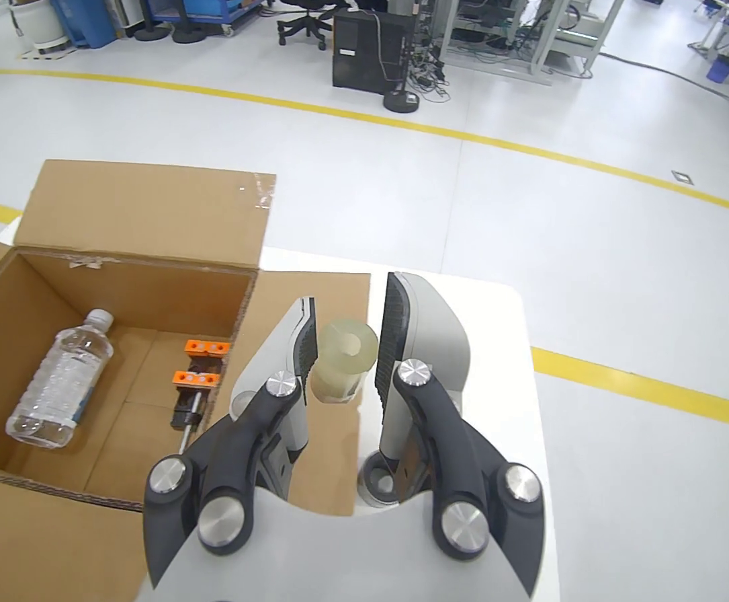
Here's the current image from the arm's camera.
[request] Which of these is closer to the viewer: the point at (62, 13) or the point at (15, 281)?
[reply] the point at (15, 281)
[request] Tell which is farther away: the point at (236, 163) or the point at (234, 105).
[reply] the point at (234, 105)
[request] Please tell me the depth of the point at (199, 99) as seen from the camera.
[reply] 2.06 m
